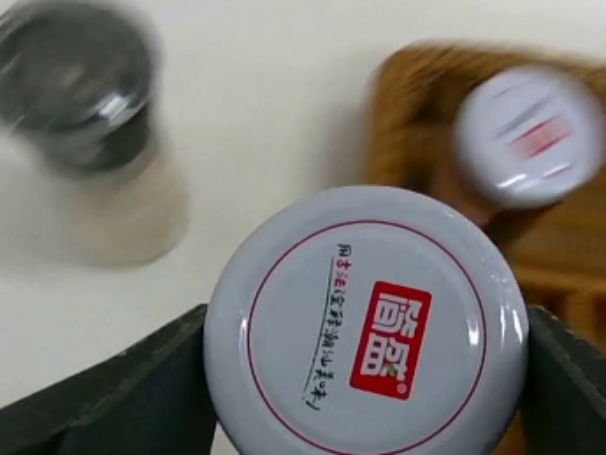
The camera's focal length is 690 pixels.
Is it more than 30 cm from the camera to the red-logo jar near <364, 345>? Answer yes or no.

no

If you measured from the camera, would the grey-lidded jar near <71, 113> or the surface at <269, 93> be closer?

The nearer one is the grey-lidded jar near <71, 113>.

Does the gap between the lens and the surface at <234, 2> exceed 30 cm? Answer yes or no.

yes

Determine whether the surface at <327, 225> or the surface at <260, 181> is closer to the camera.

The nearer one is the surface at <327, 225>.

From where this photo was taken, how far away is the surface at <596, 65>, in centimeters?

The surface at <596, 65> sits about 35.7 cm away.

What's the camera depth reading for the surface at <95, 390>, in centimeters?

Around 9.9 cm.

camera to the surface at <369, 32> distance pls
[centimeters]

42.9 cm from the camera.

